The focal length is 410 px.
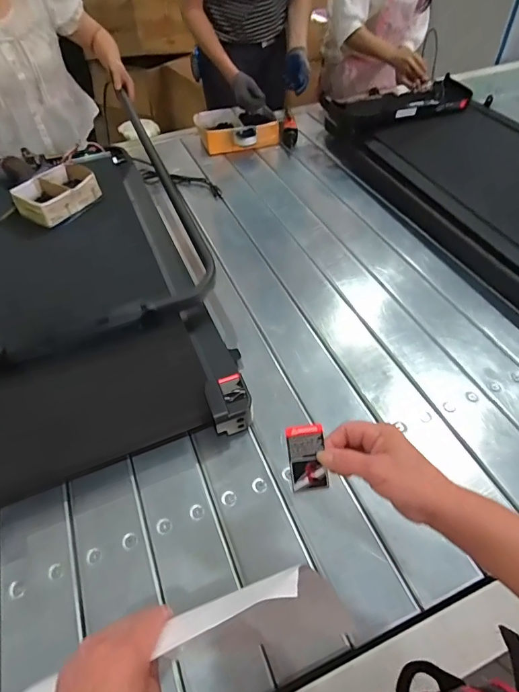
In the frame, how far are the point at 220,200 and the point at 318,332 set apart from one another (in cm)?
60.0

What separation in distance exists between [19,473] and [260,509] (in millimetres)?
374

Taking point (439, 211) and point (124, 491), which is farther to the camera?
point (439, 211)

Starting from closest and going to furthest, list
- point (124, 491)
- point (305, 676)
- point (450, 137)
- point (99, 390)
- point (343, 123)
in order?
point (305, 676), point (124, 491), point (99, 390), point (343, 123), point (450, 137)

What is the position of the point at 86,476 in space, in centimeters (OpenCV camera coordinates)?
(-27.6, 20.8, 65.7)

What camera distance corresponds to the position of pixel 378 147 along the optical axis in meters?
1.216

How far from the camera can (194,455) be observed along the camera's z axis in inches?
26.44

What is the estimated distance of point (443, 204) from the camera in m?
1.020

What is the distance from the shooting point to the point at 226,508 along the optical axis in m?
0.613

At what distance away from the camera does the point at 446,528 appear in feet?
1.116

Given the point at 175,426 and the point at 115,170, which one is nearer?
the point at 175,426

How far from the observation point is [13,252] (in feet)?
3.037

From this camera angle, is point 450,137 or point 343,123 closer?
point 343,123

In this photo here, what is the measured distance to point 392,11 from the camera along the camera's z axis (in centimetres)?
150.9

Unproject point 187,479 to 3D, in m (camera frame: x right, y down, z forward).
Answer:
(-0.113, 0.209, 0.645)

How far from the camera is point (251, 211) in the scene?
3.980 ft

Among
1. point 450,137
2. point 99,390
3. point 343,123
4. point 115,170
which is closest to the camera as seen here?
point 99,390

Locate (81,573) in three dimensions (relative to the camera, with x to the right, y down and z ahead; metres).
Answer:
(-0.244, 0.313, 0.567)

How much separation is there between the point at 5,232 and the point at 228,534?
87.3 cm

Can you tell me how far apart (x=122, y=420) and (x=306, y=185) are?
98.4 cm

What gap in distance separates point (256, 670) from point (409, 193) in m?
1.086

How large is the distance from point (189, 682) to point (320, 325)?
625mm

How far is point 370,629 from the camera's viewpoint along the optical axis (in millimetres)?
510
